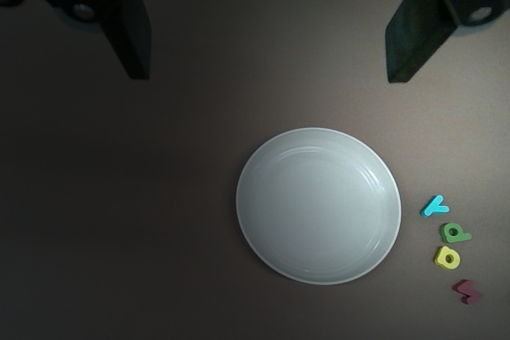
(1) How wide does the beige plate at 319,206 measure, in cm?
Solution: It measures about 20.4 centimetres.
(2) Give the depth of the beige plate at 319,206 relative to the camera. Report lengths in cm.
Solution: It's roughly 50.3 centimetres from the lens.
